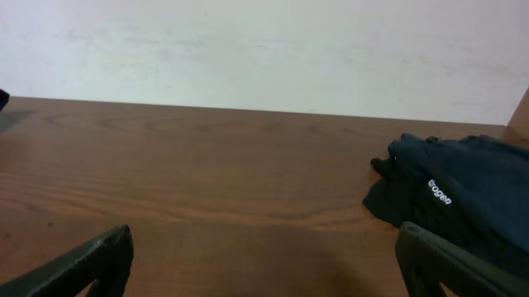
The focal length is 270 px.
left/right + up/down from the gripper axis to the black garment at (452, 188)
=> 225 millimeters right; 105 millimeters down
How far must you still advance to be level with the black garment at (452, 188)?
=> around 198 millimeters
